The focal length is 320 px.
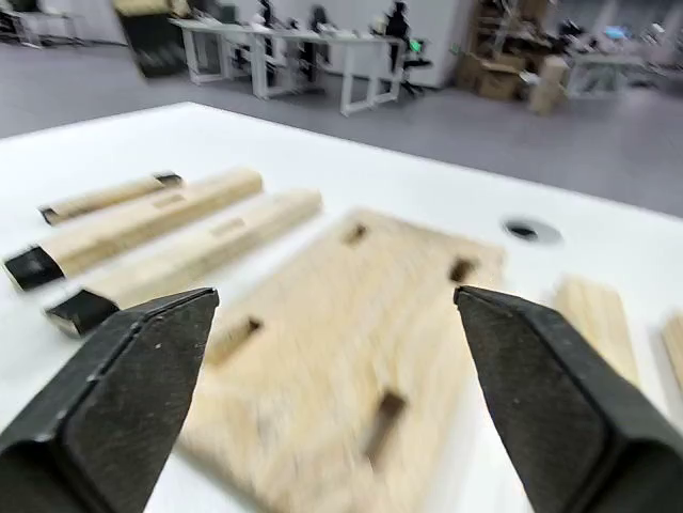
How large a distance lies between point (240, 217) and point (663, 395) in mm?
324

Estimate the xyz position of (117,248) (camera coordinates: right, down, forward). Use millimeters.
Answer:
(-181, -23, 265)

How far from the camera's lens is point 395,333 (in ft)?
0.611

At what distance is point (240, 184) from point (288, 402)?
268mm

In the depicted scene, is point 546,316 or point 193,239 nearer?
point 546,316

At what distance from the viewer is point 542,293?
25.8 centimetres

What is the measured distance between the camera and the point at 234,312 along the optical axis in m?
0.193

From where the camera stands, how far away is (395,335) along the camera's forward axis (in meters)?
0.185

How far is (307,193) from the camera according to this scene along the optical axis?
332mm

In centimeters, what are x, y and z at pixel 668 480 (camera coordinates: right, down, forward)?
(4.3, 2.7, 4.1)

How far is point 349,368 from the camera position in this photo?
0.167 metres

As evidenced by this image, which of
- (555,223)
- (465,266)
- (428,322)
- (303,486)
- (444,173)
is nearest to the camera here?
(303,486)

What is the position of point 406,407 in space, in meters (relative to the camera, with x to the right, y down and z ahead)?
(0.031, 0.062, 0.152)

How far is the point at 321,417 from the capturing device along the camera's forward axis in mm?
146

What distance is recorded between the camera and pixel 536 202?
383 millimetres

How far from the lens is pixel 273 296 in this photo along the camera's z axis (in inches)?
8.08

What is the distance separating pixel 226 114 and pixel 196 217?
39.2 centimetres

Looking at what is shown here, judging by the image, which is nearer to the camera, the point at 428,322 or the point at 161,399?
the point at 161,399

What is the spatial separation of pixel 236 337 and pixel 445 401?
0.116 m

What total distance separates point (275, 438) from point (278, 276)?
0.110 metres

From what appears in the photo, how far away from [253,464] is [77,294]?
0.164 m

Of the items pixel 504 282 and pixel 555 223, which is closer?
pixel 504 282

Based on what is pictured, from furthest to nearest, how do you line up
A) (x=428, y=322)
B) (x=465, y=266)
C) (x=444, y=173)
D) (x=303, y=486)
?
(x=444, y=173) → (x=465, y=266) → (x=428, y=322) → (x=303, y=486)
